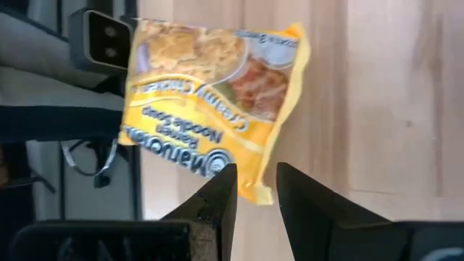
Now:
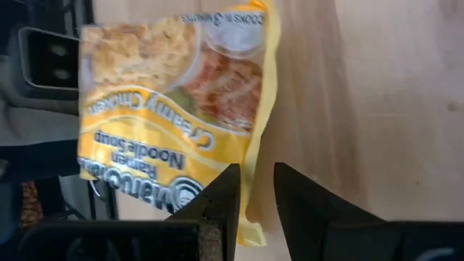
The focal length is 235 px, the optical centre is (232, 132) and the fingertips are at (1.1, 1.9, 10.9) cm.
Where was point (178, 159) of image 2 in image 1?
[217, 135]
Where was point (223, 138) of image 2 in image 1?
[254, 124]
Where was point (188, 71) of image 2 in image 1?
[235, 72]
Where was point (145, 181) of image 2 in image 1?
[184, 150]
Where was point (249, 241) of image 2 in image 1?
[260, 199]
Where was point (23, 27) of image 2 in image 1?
[88, 10]
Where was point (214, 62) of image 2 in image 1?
[256, 69]
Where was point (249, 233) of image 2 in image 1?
[261, 193]
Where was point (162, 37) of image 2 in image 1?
[217, 43]
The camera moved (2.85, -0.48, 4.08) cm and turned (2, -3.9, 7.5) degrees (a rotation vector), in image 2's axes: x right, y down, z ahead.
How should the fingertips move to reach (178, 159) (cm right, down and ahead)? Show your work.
In image 1: (217, 135)
Lens distortion: small
Corrected for the turn = (217, 135) rotated by (-2, 3.9, -7.5) degrees = (234, 144)
Disparity in x = 234 - 178 = 56 px
Pixels from centre = 234 - 232 = 2 px
Depth = (focal length * move right - pixels from centre * move ahead) / disparity = (235 * 2.85 - 2 * 4.08) / 56 = (669.75 - 8.16) / 56 = 661.59 / 56 = 11.8 cm
Right of the camera = (x - centre x) * depth / focal length = (178 - 232) * 11.8 / 235 = -2.7 cm
Down from the camera = (y - centre y) * depth / focal length = (159 - 132) * 11.8 / 235 = 1.4 cm
From the fingertips = (right, down, depth) - fingertips = (-2.7, 1.4, 11.8) - (1.1, 1.9, 10.9) = (-3.8, -0.5, 0.9) cm
Would closing now pinch that exact spot? maybe
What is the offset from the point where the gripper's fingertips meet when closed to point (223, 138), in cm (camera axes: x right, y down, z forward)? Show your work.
In image 1: (254, 124)
Lens distortion: small
Corrected for the turn = (254, 124) rotated by (-2, 3.9, -7.5) degrees = (269, 128)
Disparity in x = 269 - 223 = 46 px
Pixels from centre = 269 - 232 = 37 px
Depth = (focal length * move right - pixels from centre * move ahead) / disparity = (235 * 2.85 - 37 * 4.08) / 46 = (669.75 - 150.96) / 46 = 518.79 / 46 = 11.3 cm
Right of the camera = (x - centre x) * depth / focal length = (223 - 232) * 11.3 / 235 = -0.4 cm
Down from the camera = (y - centre y) * depth / focal length = (138 - 132) * 11.3 / 235 = 0.3 cm
From the fingertips = (right, down, depth) - fingertips = (-0.4, 0.3, 11.3) - (1.1, 1.9, 10.9) = (-1.5, -1.6, 0.4) cm
Would closing now pinch that exact spot? maybe
